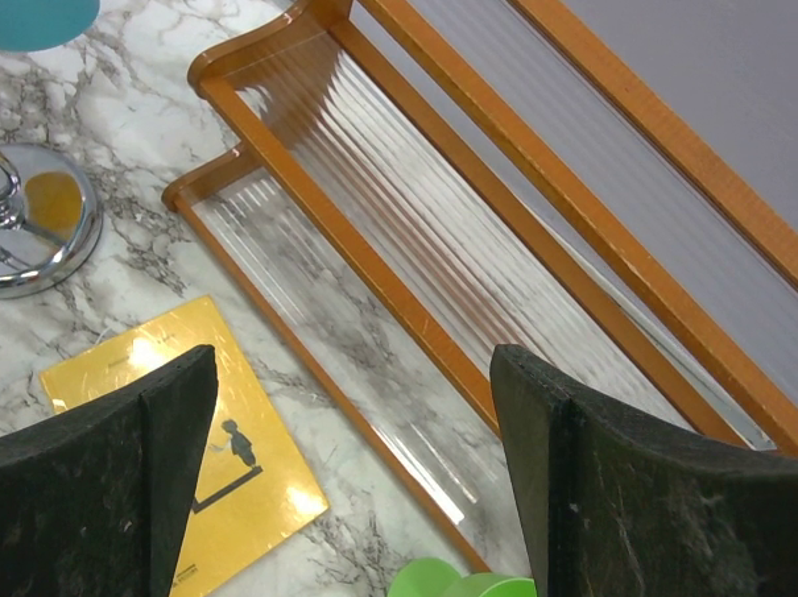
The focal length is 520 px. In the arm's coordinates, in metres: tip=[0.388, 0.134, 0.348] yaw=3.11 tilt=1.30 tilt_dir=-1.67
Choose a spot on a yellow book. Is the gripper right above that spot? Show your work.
Yellow book: at (257, 494)
Spot straight below the gripper: (271, 461)
Gap right in the picture ≈ -0.009 m
Gap up in the picture ≈ -0.026 m
Picture right, in the arm's axes = (cos(yaw), sin(yaw)) = (cos(3.11), sin(3.11)) = (-1.000, 0.032)
Picture up, in the arm's axes = (-sin(yaw), cos(yaw)) = (-0.032, -1.000)
Move = gap right · picture right + gap up · picture up = -0.009 · (-1.000, 0.032) + (-0.026) · (-0.032, -1.000) = (0.010, 0.026) m
Goal = tip + move = (0.388, 0.134) + (0.010, 0.026) = (0.398, 0.160) m
Length of the move = √(0.010² + 0.026²) = 0.028 m
Lined up (within 0.02 m)? 0.028 ≥ 0.02, so no
